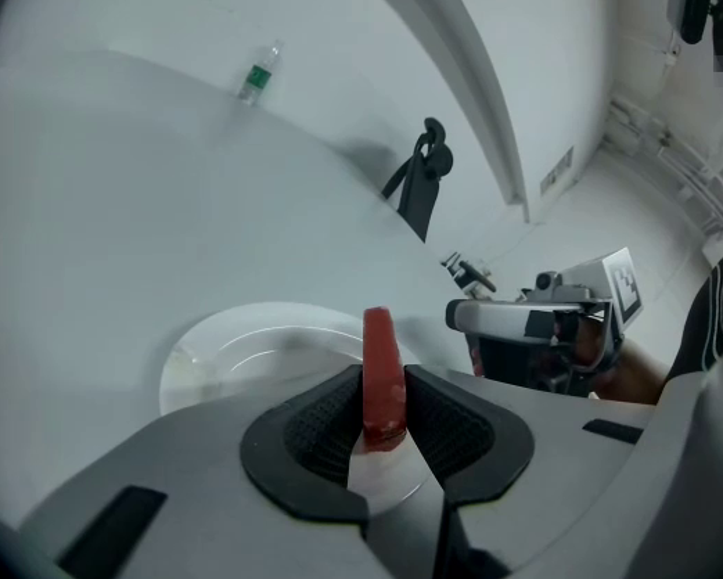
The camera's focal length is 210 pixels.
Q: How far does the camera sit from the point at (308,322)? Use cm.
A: 13.9
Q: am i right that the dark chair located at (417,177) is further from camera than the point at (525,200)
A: No.
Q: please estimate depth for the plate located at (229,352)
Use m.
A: 0.098
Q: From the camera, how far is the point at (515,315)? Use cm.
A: 12.5
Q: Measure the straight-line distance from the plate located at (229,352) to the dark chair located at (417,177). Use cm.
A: 69.3
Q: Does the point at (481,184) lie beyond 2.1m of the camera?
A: No.
